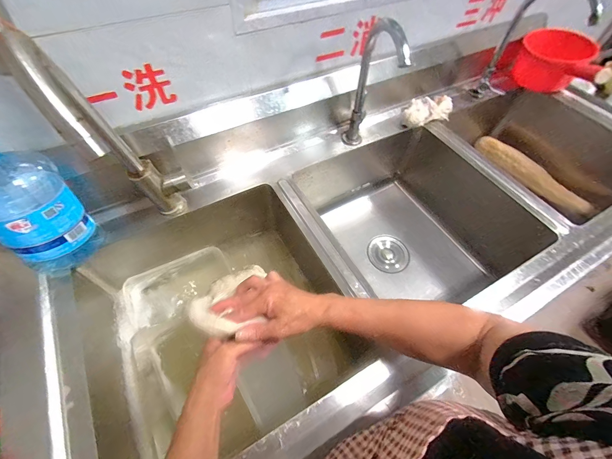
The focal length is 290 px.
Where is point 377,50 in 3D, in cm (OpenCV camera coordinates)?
(17.2, -43.2, 69.7)

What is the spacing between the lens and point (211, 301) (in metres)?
0.461

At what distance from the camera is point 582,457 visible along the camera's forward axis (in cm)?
16.5

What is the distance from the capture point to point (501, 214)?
68.8 centimetres

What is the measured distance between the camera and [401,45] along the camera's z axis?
44.0cm

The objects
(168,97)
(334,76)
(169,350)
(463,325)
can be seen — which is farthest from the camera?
(334,76)

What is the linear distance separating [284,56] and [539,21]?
109.7 cm

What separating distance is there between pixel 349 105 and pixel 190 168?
0.406m

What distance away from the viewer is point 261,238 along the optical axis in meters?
0.743

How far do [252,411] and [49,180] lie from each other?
459 mm

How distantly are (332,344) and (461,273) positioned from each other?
0.398 metres

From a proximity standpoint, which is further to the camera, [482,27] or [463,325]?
[482,27]

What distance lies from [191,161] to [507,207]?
2.278 feet

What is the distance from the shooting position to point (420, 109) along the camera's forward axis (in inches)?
29.15

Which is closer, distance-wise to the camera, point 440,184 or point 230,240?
point 230,240

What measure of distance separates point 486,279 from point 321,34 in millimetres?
683

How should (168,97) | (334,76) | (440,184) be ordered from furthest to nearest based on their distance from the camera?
1. (440,184)
2. (334,76)
3. (168,97)

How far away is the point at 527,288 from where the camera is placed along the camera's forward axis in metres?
0.521

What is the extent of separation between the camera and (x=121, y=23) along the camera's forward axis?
410 mm

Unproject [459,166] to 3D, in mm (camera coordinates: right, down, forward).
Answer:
(379, -156, 726)

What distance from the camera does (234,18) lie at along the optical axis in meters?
0.477

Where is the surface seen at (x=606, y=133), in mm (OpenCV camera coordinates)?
(831, -266, 818)

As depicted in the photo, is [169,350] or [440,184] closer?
[169,350]
